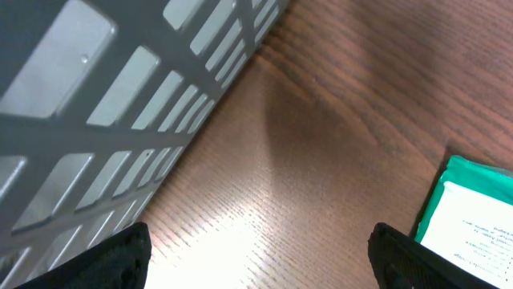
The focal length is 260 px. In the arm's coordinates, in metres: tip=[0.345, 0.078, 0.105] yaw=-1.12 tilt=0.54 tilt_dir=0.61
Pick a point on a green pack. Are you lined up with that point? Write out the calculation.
Green pack: pixel (473, 217)
Where the gripper would land: (270, 197)
Error right in the image ≈ 0.145 m
Error up in the image ≈ -0.009 m
Image right, in the arm's axes = (cos(yaw), sin(yaw)) = (cos(-1.12), sin(-1.12)) = (0.436, -0.900)
Image up, in the arm's axes = (-sin(yaw), cos(yaw)) = (0.900, 0.436)
Move = error right × image right + error up × image up = 0.145 × (0.436, -0.900) + (-0.009) × (0.900, 0.436) = (0.055, -0.134) m
Target = tip + move = (0.345, 0.078) + (0.055, -0.134) = (0.400, -0.056) m
Length of the move = √(0.055² + (-0.134)²) = 0.145 m
Lined up (within 0.02 m)? 0.145 ≥ 0.02, so no
